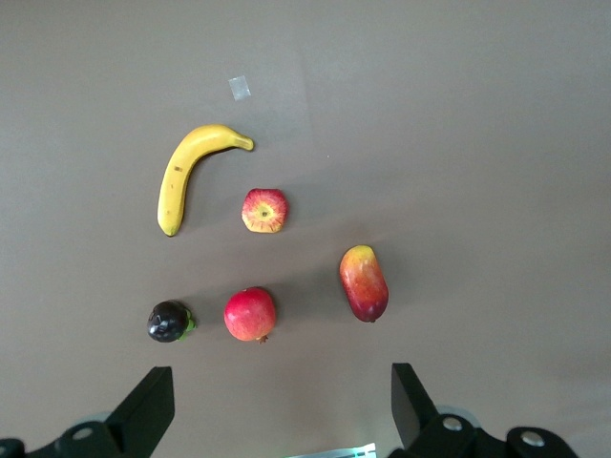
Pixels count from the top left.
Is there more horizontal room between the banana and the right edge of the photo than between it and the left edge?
yes

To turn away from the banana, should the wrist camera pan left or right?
right

